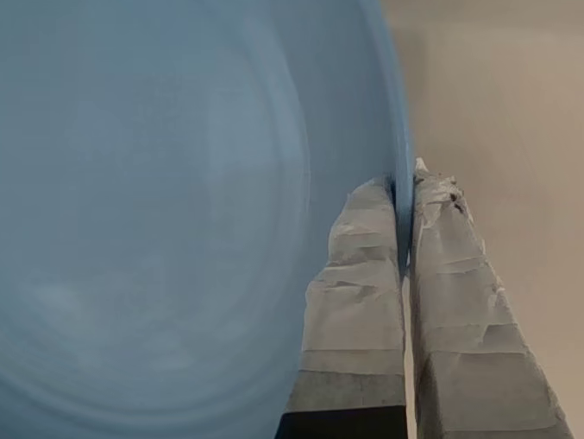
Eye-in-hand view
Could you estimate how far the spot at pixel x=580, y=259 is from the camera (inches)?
Roughly 6.9 inches.
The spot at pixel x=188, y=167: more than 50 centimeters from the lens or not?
no
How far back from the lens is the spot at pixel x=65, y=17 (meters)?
Its depth is about 0.184 meters.
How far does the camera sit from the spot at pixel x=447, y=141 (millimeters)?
The depth is 173 millimeters.
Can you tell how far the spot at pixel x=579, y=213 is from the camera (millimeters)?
I'd estimate 172 millimeters.
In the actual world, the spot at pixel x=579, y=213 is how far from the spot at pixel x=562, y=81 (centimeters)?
Somewhere around 4.3 centimeters.
